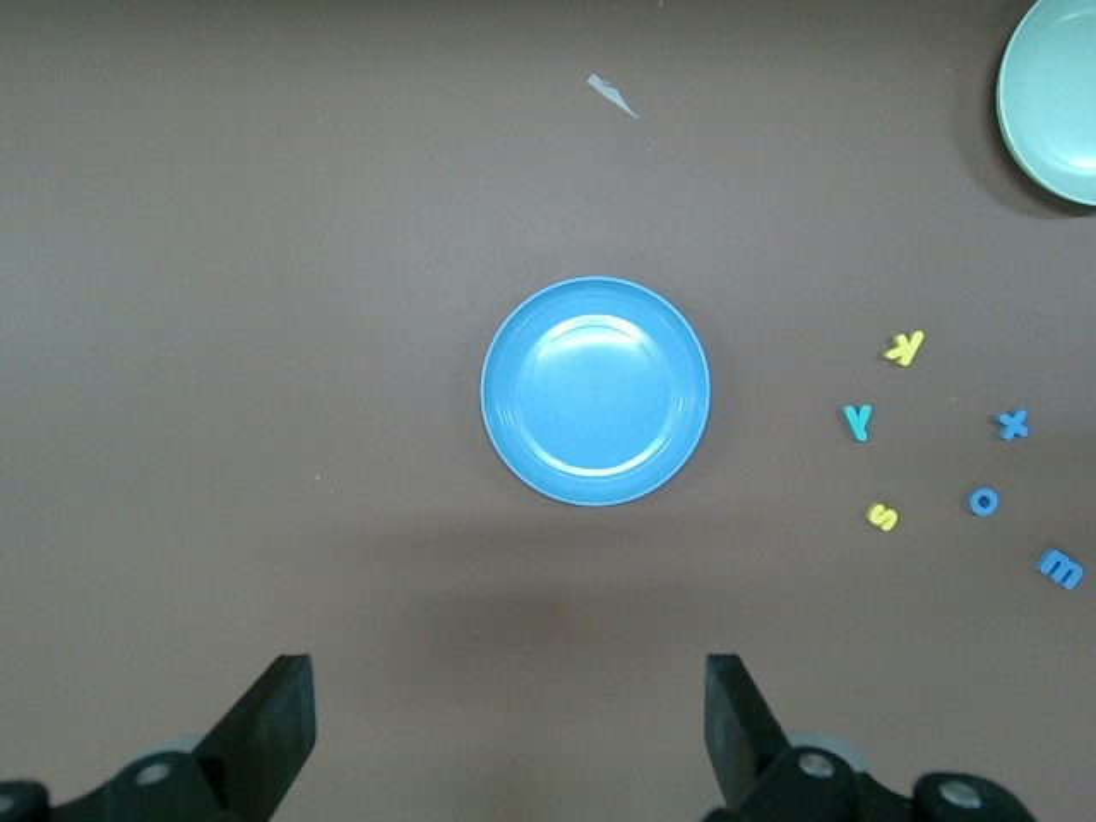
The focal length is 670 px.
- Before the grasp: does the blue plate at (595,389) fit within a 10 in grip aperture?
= Yes.
